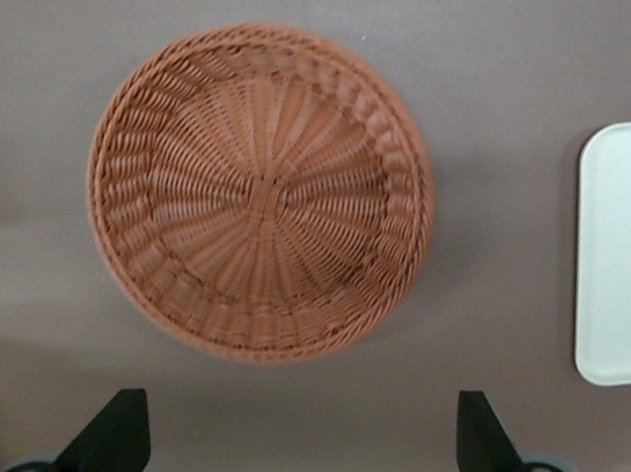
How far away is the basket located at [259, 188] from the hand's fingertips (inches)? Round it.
13 inches
